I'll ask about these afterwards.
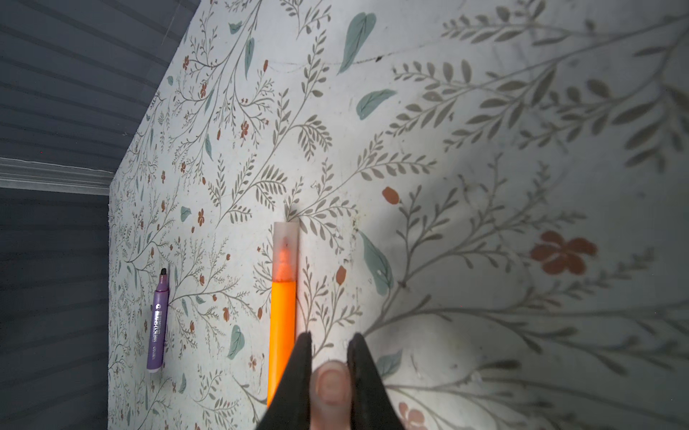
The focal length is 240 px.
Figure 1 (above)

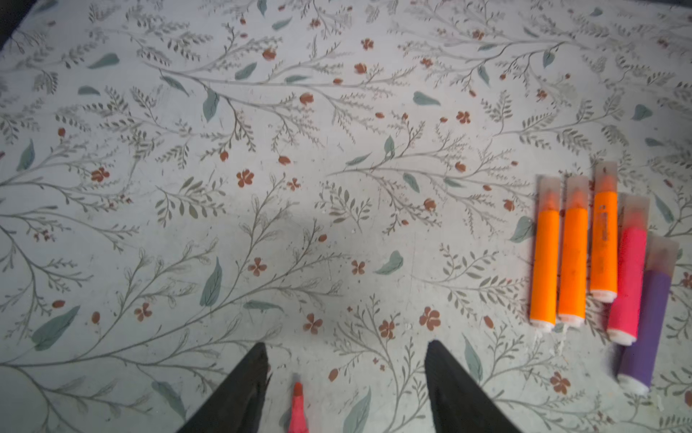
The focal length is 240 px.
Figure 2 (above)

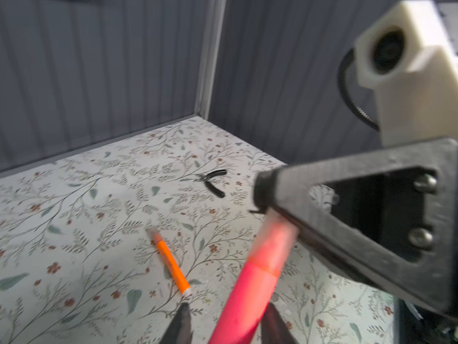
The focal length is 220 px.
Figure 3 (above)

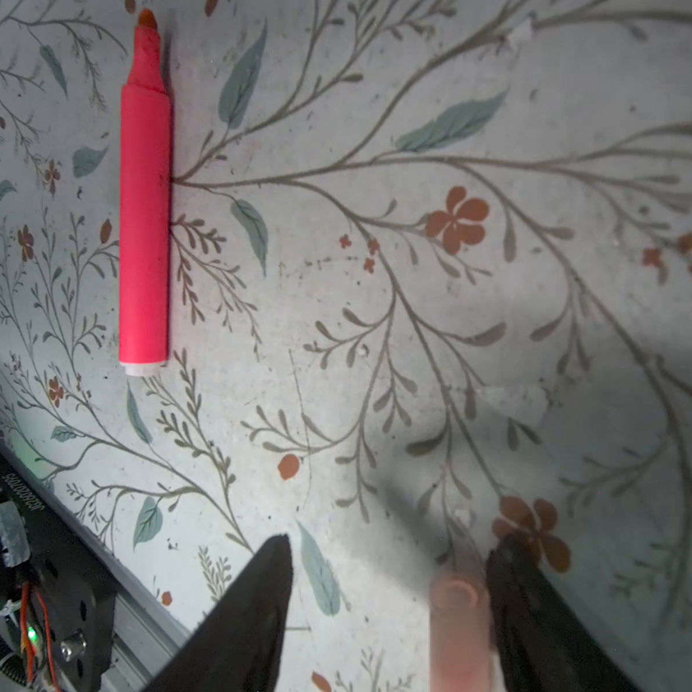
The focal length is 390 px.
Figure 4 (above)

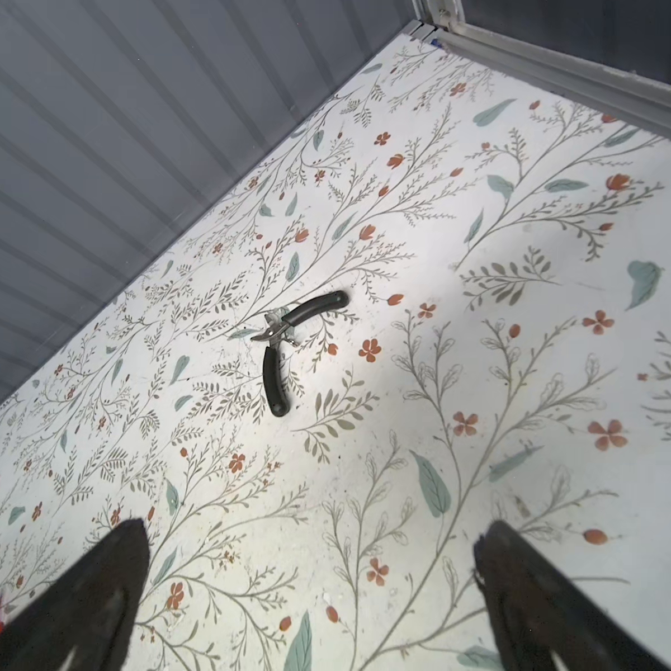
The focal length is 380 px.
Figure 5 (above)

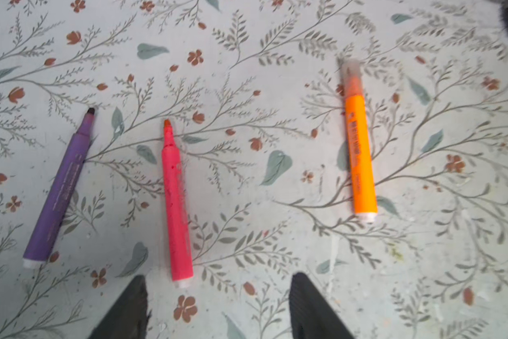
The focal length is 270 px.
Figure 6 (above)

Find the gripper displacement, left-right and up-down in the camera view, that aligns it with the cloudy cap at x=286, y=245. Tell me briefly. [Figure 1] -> 1.1 inches to the left and 0.0 inches up, roughly.
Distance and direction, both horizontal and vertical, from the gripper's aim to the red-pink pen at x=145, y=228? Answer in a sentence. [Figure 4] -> Move 3.5 inches to the left and 2.2 inches up.
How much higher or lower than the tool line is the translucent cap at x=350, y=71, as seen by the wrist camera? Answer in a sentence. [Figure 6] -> Go 0.9 inches up.
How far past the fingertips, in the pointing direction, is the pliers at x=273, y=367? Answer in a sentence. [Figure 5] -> The pliers at x=273, y=367 are 7.4 inches ahead.
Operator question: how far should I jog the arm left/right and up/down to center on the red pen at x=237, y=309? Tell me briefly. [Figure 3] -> Approximately 0.2 inches to the right and 0.5 inches up.
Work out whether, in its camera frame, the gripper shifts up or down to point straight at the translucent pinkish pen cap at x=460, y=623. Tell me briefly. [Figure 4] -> Down, as the camera sees it.
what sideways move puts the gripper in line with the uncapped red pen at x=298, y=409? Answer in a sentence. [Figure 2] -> That's 1.2 inches to the left.
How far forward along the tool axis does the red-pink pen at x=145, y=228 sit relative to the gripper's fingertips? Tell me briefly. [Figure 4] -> Approx. 3.3 inches.
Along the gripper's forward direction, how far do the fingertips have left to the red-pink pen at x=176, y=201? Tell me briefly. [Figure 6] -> 4.1 inches forward.
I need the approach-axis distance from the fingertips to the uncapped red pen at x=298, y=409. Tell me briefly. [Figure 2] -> About 1.2 inches.
